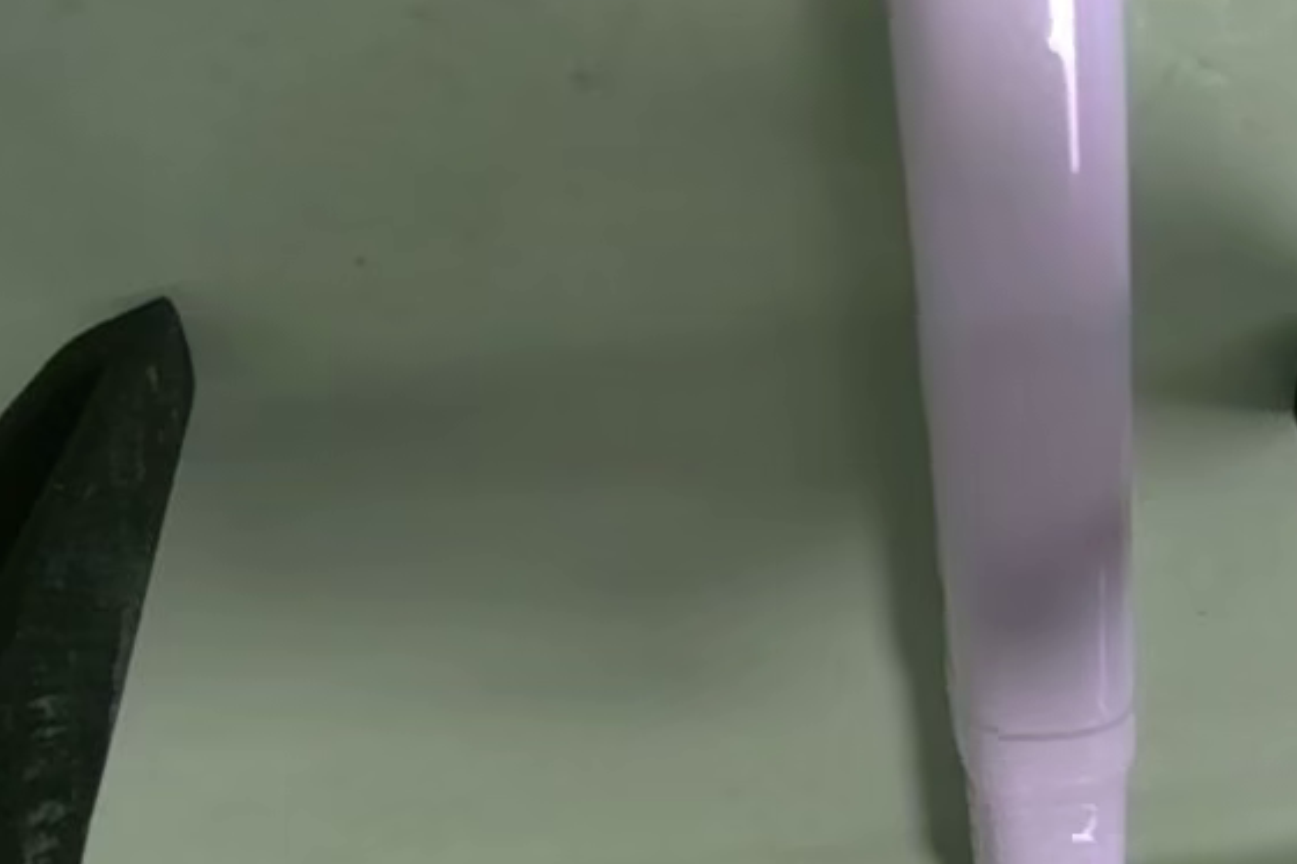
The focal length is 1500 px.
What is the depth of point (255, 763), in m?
0.15
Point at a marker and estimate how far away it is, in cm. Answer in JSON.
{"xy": [1010, 269], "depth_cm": 10.4}
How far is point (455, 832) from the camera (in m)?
0.15
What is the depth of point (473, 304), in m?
0.12
